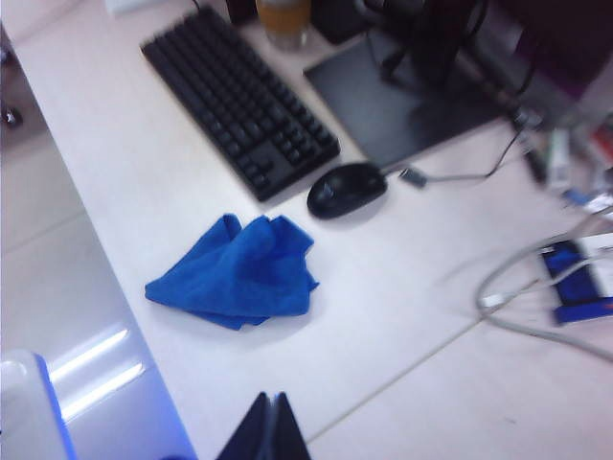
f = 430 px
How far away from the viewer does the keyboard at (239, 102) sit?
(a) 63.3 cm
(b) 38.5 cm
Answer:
(a) 63.3 cm
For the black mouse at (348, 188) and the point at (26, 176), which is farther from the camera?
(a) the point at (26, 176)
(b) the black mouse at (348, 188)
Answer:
(a) the point at (26, 176)
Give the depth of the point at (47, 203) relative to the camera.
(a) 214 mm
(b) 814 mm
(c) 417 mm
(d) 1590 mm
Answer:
(d) 1590 mm
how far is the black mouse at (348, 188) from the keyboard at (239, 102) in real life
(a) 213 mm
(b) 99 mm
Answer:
(a) 213 mm
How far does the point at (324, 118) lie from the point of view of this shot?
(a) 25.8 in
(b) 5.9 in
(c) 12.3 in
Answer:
(a) 25.8 in
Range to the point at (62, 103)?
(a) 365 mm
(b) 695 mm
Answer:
(b) 695 mm
